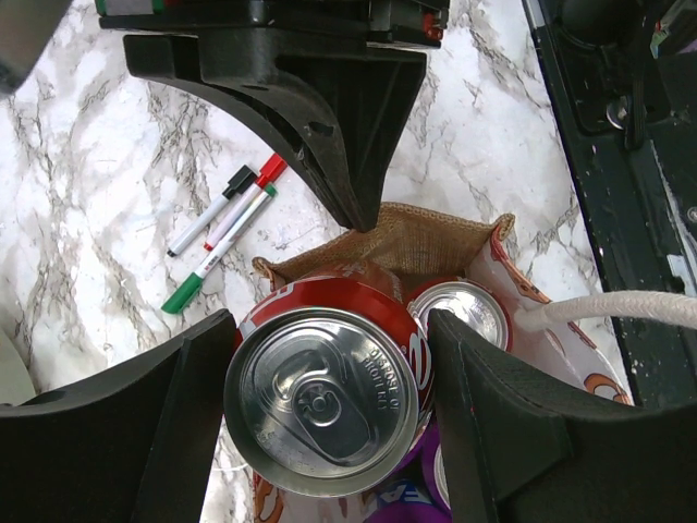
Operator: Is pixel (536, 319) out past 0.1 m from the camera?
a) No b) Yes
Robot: b
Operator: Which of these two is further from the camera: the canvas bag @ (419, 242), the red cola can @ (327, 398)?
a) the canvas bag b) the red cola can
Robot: a
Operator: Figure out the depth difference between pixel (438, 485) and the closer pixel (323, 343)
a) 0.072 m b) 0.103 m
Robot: b
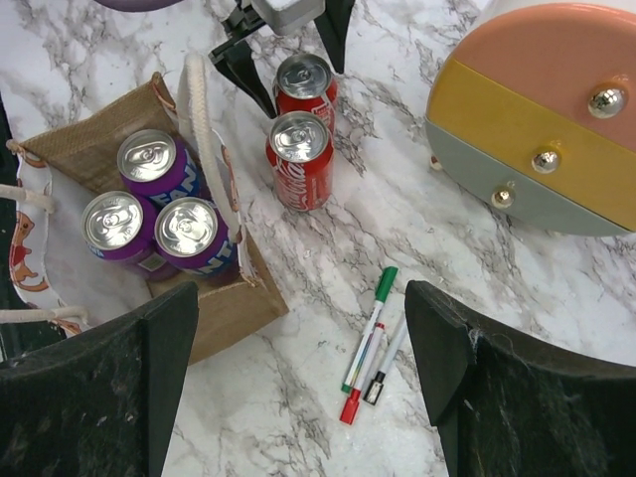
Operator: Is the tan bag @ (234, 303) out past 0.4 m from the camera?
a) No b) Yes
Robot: a
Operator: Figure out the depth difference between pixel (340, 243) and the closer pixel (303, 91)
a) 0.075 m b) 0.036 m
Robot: a
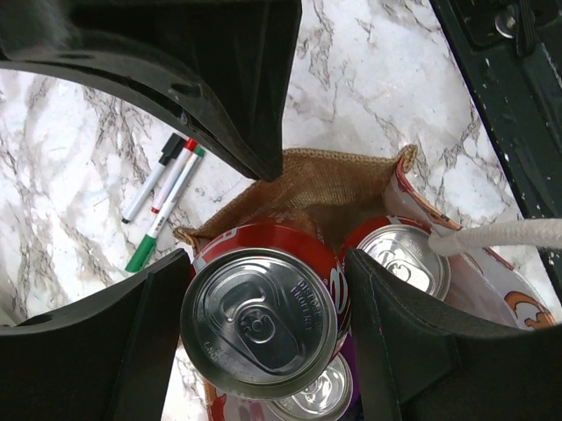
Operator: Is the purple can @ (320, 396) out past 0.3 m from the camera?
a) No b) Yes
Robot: a
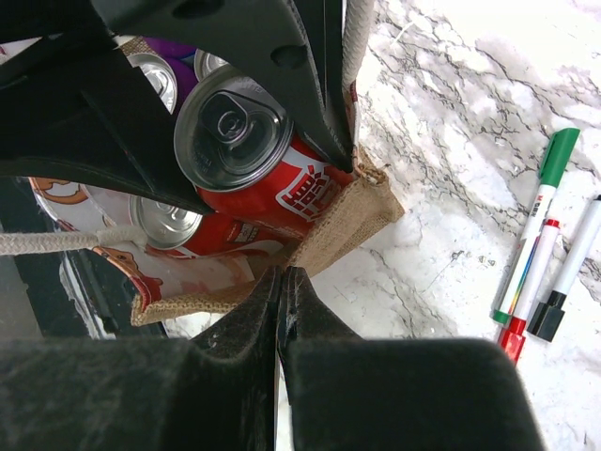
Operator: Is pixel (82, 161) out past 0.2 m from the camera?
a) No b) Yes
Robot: a
